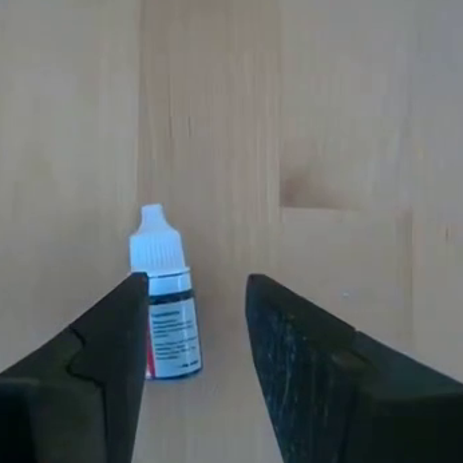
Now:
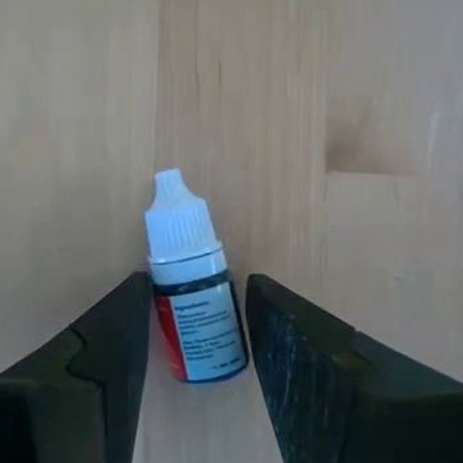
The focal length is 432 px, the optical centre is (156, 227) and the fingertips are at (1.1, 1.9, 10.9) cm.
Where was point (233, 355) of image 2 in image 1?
[193, 357]
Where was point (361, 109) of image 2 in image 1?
[310, 157]
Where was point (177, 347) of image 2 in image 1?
[150, 348]
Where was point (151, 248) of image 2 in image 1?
[133, 265]
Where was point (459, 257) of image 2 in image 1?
[399, 276]
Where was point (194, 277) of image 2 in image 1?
[167, 292]
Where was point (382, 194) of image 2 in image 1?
[328, 225]
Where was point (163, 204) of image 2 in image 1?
[146, 230]
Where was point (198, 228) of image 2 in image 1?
[171, 252]
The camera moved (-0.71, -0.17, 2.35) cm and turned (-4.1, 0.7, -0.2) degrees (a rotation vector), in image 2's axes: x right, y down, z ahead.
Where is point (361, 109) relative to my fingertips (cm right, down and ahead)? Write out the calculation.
Match in image 1: (310, 157)
Lens distortion: small
Without the rotation = (310, 157) rotated by (4.1, -0.7, 0.2) degrees = (307, 126)
Parallax in x = 307 - 361 = -54 px
Pixels from centre = 307 - 156 = 151 px
Depth = (focal length * move right - pixels from centre * move ahead) / parallax = (432 * (-0.71) - 151 * 2.35) / (-54) = (-306.72 - 354.85) / (-54) = -661.57 / (-54) = 12.3 cm
Right of the camera = (x - centre x) * depth / focal length = (361 - 156) * 12.3 / 432 = 5.8 cm
Down from the camera = (y - centre y) * depth / focal length = (109 - 227) * 12.3 / 432 = -3.4 cm
Offset = (right, down, depth) - fingertips = (5.8, -3.4, 12.3) - (1.1, 1.9, 10.9) = (4.7, -5.3, 1.4) cm
Between the fingers? no
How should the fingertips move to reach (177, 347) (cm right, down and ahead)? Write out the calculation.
Match in image 1: (150, 348)
Lens distortion: small
Without the rotation = (150, 348) rotated by (4.1, -0.7, 0.2) degrees = (145, 315)
Parallax in x = 145 - 177 = -32 px
Pixels from centre = 145 - 156 = -11 px
Depth = (focal length * move right - pixels from centre * move ahead) / parallax = (432 * (-0.71) - (-11) * 2.35) / (-32) = (-306.72 - (-25.85)) / (-32) = -280.87 / (-32) = 8.8 cm
Right of the camera = (x - centre x) * depth / focal length = (177 - 156) * 8.8 / 432 = 0.4 cm
Down from the camera = (y - centre y) * depth / focal length = (347 - 227) * 8.8 / 432 = 2.4 cm
Offset = (right, down, depth) - fingertips = (0.4, 2.4, 8.8) - (1.1, 1.9, 10.9) = (-0.7, 0.5, -2.1) cm
Between the fingers? yes
